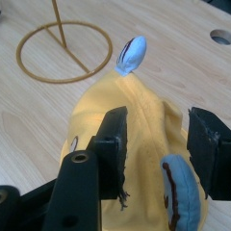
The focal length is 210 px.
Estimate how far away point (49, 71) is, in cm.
33.4
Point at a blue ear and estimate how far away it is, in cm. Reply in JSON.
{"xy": [133, 54], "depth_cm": 16.5}
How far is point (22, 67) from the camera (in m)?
0.332
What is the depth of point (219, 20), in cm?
44.7
